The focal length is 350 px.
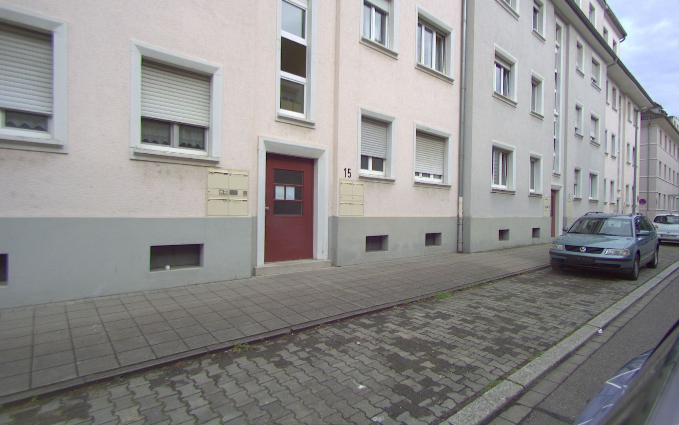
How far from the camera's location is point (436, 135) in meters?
10.5

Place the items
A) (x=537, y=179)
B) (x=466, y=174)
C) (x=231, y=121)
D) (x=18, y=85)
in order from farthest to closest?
(x=537, y=179)
(x=466, y=174)
(x=231, y=121)
(x=18, y=85)

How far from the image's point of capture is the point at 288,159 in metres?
7.31

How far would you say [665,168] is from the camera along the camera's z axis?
3475 cm

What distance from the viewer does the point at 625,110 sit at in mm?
25559

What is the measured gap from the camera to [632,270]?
7.73 metres

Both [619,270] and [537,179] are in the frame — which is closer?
[619,270]

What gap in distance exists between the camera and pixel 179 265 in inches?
227

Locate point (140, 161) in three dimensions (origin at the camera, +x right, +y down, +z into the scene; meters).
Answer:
(-2.91, -0.68, 5.26)

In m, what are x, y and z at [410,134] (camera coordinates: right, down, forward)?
(2.01, -1.89, 9.38)

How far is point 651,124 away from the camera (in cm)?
3335

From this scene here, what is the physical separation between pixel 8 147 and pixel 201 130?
252 centimetres

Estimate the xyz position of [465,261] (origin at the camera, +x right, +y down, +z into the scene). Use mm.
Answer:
(3364, 1309, 9076)

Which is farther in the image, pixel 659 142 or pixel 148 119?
pixel 659 142

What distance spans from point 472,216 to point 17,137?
34.3 ft

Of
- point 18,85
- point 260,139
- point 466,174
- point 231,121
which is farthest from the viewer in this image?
point 466,174

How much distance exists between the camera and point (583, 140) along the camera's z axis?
1784 cm

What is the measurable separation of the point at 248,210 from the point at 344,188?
2.39m

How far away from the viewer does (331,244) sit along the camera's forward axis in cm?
779

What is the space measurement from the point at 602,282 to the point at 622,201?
2374cm

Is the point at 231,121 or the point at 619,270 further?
the point at 619,270

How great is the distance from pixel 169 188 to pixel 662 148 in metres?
44.5

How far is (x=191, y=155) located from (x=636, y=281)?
938cm
